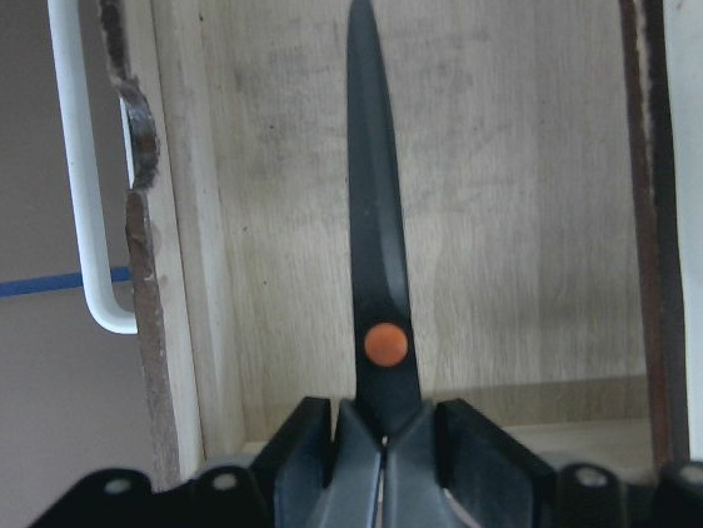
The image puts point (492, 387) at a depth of two hundred eighty-nine millimetres.
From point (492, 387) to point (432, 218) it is eighty-nine millimetres.
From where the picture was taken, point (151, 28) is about two hundred thirty-five millimetres away.
